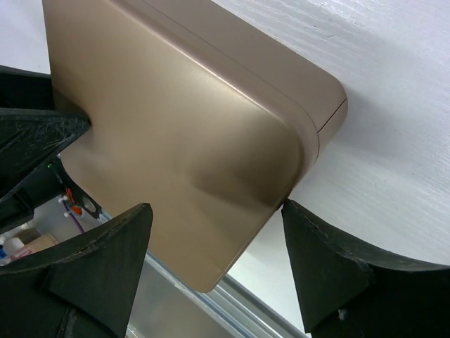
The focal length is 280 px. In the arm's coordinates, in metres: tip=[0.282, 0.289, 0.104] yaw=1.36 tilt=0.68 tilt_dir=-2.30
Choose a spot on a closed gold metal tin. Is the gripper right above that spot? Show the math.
Closed gold metal tin: pixel (183, 127)
Where the gripper would land: (222, 202)
Offset right in the image ≈ -0.023 m
Offset up in the image ≈ 0.039 m
Image right, in the arm's axes = (cos(yaw), sin(yaw)) = (cos(1.36), sin(1.36)) = (0.209, 0.978)
Image up, in the arm's axes = (-sin(yaw), cos(yaw)) = (-0.978, 0.209)
Move = offset right × image right + offset up × image up = -0.023 × (0.209, 0.978) + 0.039 × (-0.978, 0.209) = (-0.043, -0.014) m
New position = tip + move = (0.282, 0.289) + (-0.043, -0.014) = (0.239, 0.275) m
Distance to move = √((-0.043)² + (-0.014)²) = 0.045 m
Lined up (within 0.02 m)? 0.045 ≥ 0.02, so no
